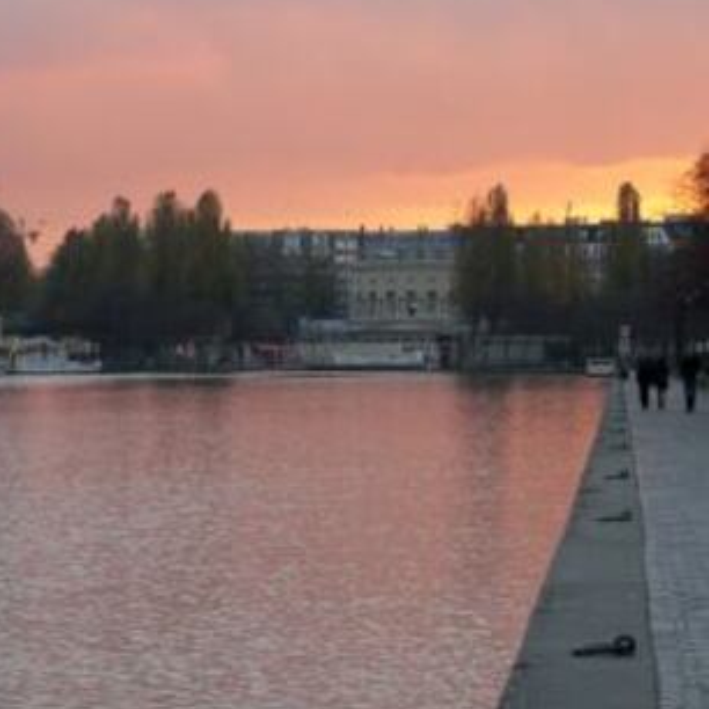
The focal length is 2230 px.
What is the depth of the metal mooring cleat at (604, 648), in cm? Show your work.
Endpoints: (572, 649), (636, 647)
Physical size ≈ 30.9 cm
Size in pixels = √((636 - 572)² + (649 - 647)²) = 64 px
Depth = focal length × physical size / size in pixels = 2230 × 30.9 / 64 = 1076.7 cm
